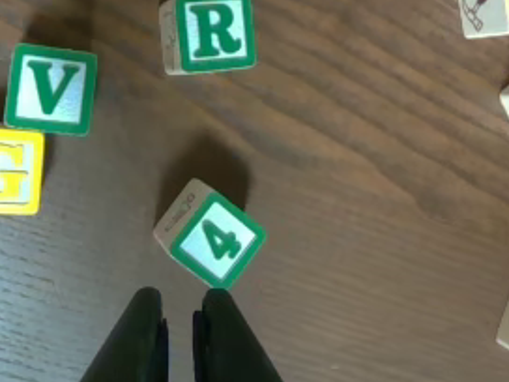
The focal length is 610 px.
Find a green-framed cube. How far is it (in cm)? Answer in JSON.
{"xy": [53, 72], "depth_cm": 21.9}
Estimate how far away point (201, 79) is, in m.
0.26
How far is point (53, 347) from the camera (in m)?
0.26
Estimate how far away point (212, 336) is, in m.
0.07
